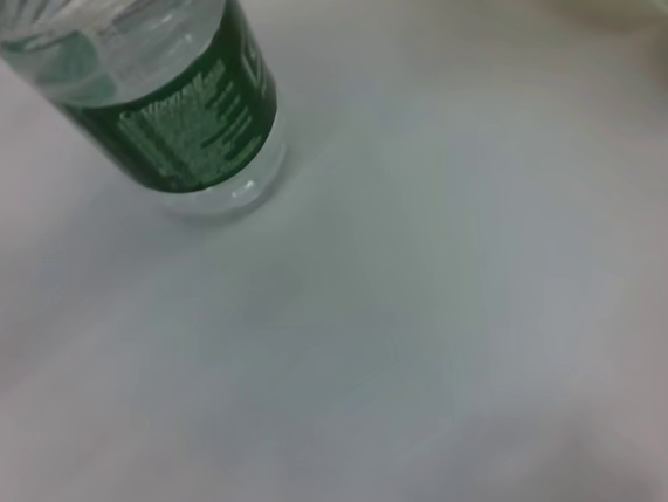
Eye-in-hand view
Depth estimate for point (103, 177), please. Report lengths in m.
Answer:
about 0.267m
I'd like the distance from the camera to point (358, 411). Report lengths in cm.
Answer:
about 22.3cm
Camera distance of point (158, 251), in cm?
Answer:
about 25.3cm
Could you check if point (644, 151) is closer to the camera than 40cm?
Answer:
yep
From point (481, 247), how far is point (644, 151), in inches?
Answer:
about 2.5in
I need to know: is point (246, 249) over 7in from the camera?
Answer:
yep
